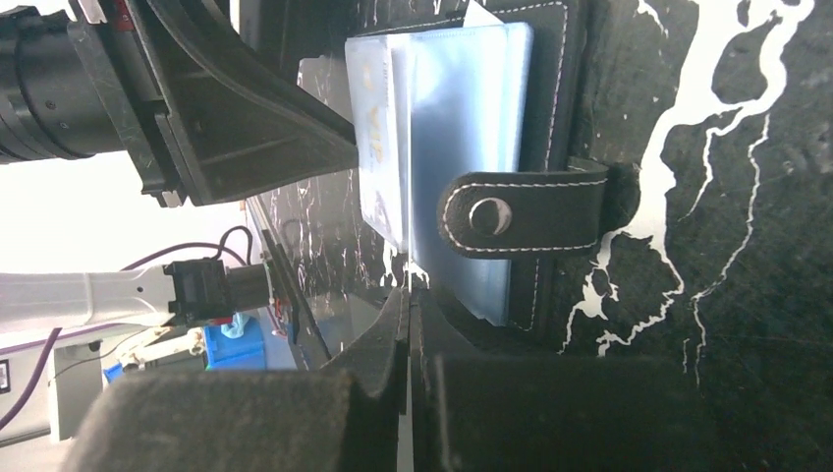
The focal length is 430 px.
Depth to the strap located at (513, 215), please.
106 millimeters.
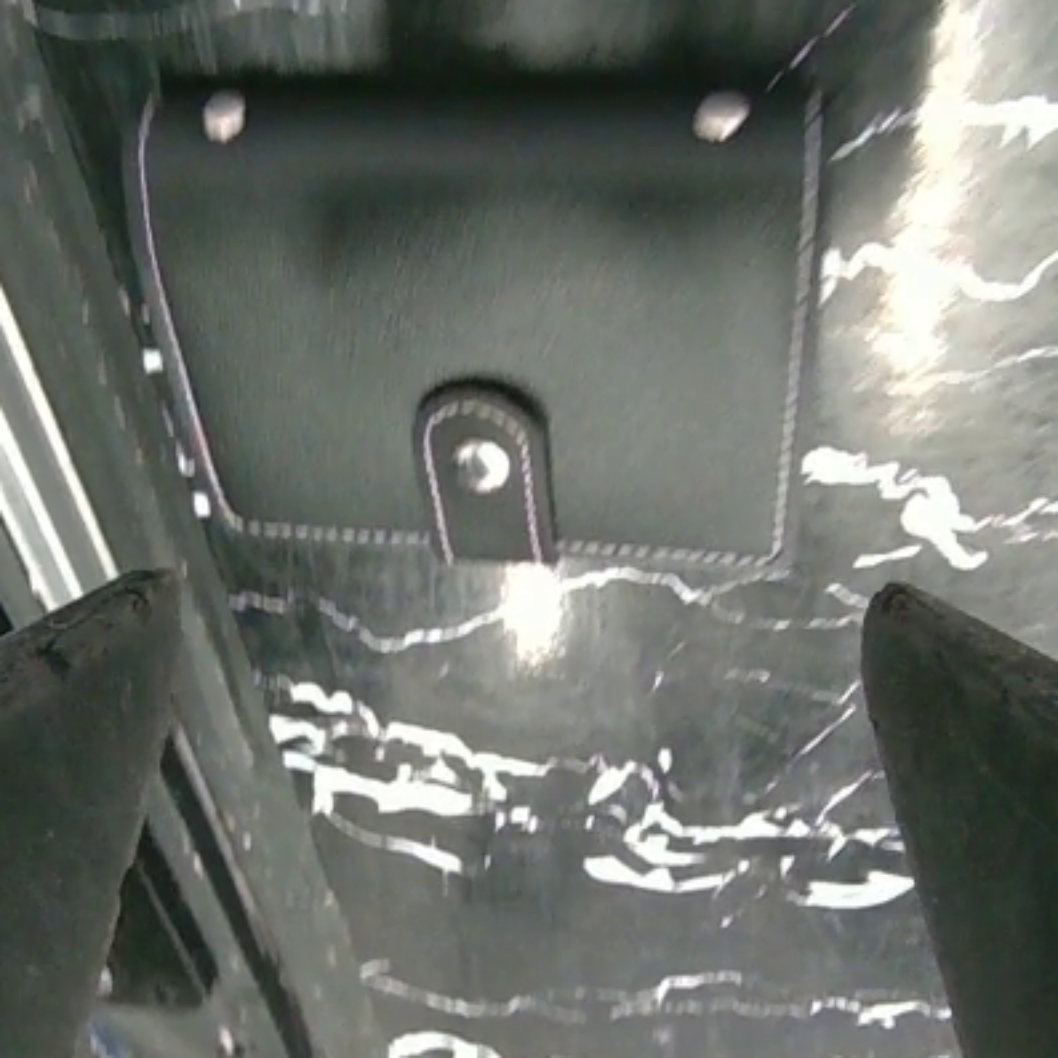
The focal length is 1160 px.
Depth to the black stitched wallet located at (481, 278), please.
195 millimeters.
